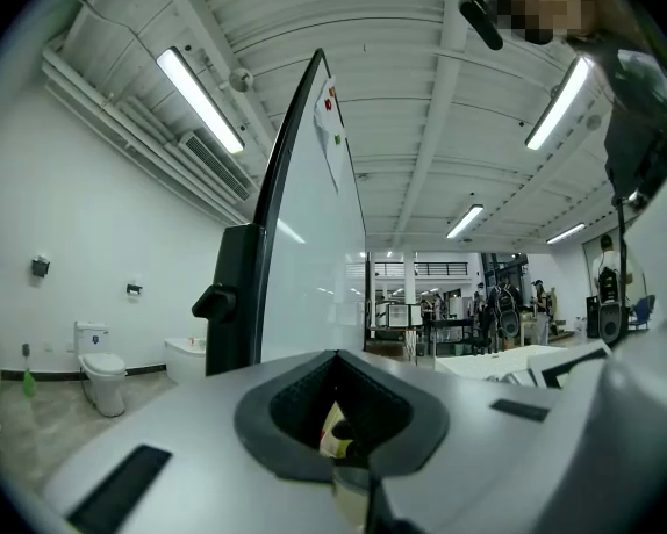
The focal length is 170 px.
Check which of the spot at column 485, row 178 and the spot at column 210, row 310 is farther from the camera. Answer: The spot at column 485, row 178.
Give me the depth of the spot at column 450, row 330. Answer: 3.59 m.
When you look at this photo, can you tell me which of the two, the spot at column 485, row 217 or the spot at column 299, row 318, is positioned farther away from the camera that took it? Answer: The spot at column 485, row 217.
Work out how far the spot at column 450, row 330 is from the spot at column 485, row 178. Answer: 3.33 m.
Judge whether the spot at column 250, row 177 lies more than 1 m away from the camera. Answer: Yep.
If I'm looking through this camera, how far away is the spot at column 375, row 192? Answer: 2.79 m.
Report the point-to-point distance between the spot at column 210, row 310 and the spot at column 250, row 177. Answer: 3.00 m.
